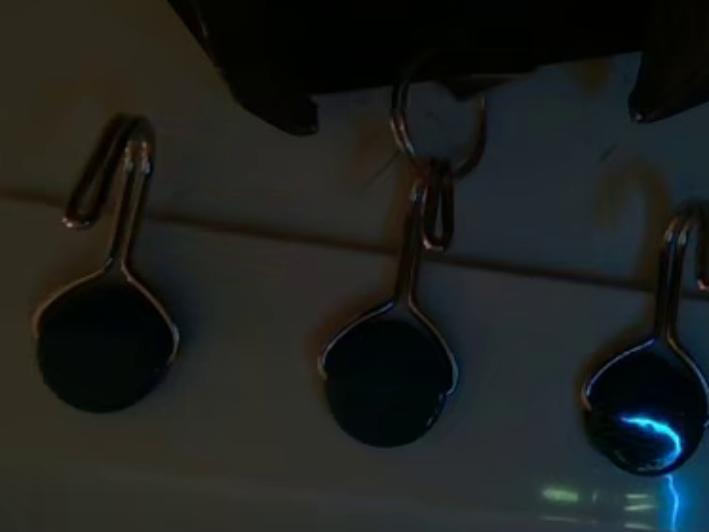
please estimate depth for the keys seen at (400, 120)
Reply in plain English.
It's about 4.5 inches away.

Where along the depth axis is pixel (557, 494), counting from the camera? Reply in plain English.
The camera is 4.9 inches from pixel (557, 494).

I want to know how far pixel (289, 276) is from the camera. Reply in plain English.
Close to 4.6 inches.

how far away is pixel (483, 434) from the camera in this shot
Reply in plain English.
4.8 inches or so.

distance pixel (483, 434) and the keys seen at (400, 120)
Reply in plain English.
The distance is about 2.0 inches.

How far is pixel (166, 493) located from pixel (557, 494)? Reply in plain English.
Just about 2.5 inches.

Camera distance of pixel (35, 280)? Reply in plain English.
Maybe 4.6 inches.

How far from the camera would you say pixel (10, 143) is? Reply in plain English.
Pixel (10, 143) sits about 4.5 inches away.

